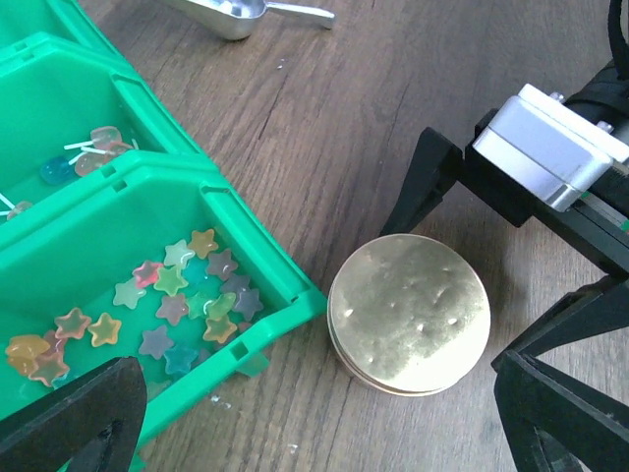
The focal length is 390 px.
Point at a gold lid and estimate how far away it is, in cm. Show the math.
Location: (409, 304)
Edges: (328, 314), (488, 314)
Span in the image = 488 - 328 = 160 px
Real span ≈ 8.2 cm
Depth = focal length × real span / span in the image = 390 × 8.2 / 160 = 20.0 cm
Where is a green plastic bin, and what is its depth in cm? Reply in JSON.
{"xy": [151, 197], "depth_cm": 22.6}
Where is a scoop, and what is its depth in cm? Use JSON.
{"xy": [230, 19], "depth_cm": 32.5}
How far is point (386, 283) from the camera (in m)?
0.20
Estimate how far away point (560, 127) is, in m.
0.13
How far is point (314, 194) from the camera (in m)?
0.30
